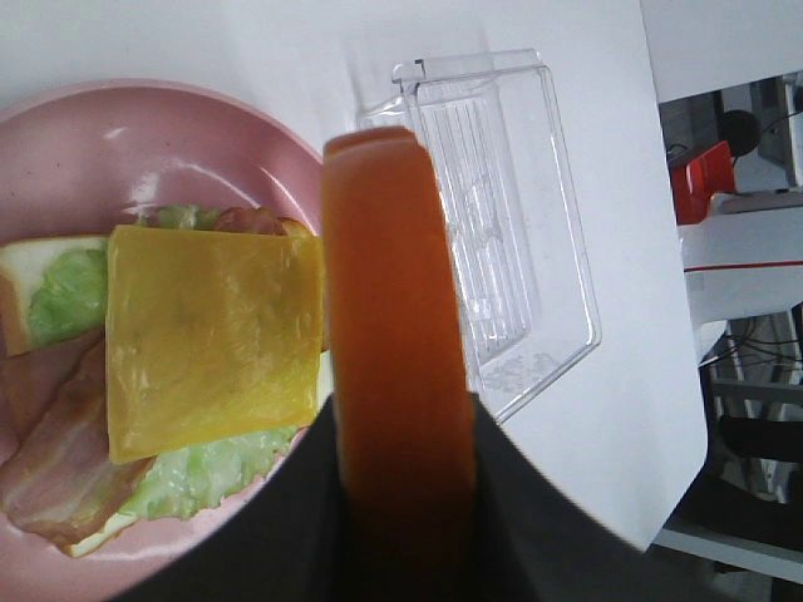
Comparing the bacon strip at x=63, y=488 and the yellow cheese slice at x=213, y=319, the more distant object is the yellow cheese slice.
Between the bread slice at x=26, y=260 and the round pink plate, the one lying at greater depth is the round pink plate.
The breadth of the yellow cheese slice at x=213, y=319 is about 8.5 centimetres.
